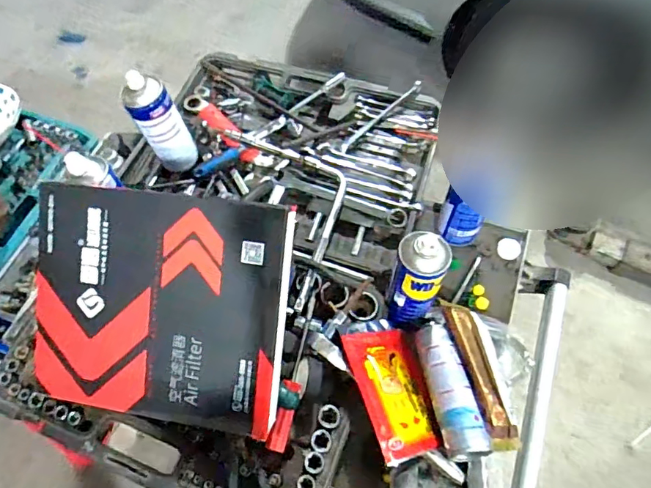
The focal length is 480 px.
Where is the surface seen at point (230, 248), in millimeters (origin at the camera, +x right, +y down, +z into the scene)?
(-102, 5, 514)

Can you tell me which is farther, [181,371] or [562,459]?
[562,459]

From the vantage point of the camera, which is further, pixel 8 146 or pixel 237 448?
pixel 8 146

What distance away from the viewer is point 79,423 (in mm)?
595

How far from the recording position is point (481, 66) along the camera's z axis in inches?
74.86

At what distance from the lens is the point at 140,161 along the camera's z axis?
83.2cm

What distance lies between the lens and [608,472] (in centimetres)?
141.6

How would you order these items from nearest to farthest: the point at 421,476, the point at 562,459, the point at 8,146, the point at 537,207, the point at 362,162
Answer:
the point at 421,476 < the point at 362,162 < the point at 8,146 < the point at 562,459 < the point at 537,207

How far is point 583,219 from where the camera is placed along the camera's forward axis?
1.62m

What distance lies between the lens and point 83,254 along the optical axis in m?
0.54

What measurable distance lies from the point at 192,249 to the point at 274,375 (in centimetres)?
16.9

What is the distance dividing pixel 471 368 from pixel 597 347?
3.978ft

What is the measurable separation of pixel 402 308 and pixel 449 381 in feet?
0.36

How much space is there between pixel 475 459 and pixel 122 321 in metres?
0.46

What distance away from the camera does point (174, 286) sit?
1.746 ft

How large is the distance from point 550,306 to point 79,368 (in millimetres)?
664

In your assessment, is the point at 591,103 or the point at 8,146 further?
the point at 591,103

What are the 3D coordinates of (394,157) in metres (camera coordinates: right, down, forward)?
(0.115, -0.147, 0.823)

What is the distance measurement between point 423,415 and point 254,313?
0.27m

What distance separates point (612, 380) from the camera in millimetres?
1555

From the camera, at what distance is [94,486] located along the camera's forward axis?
4.235 feet

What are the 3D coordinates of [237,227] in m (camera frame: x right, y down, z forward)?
(-0.093, -0.018, 0.508)

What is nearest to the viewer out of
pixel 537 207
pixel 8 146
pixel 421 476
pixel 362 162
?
pixel 421 476
